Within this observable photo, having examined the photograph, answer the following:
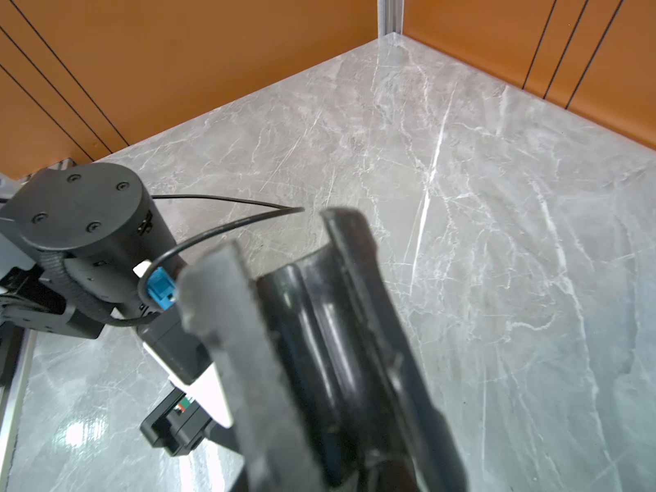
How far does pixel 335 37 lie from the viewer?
59.9 centimetres

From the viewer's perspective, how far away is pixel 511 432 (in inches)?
7.84

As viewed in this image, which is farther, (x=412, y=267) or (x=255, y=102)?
(x=255, y=102)

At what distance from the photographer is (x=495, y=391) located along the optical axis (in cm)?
21.4

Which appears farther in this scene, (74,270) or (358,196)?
(358,196)

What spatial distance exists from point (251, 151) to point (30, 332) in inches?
13.51

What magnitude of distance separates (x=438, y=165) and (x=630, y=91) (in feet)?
0.786

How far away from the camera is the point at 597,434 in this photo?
19.1 cm

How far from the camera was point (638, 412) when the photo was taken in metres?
0.194

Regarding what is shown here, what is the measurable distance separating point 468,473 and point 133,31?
0.684 m

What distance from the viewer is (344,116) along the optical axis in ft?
1.478

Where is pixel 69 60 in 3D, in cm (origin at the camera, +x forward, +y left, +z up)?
(43.7, 42.0, 28.0)

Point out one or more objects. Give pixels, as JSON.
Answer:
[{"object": "mic clip", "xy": [323, 341]}]

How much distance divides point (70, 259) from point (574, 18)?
0.563 metres

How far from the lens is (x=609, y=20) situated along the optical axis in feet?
1.059

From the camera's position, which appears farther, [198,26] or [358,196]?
[198,26]

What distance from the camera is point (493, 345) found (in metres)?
0.231

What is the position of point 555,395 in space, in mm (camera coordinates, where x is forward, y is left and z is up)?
(206, -167, -103)
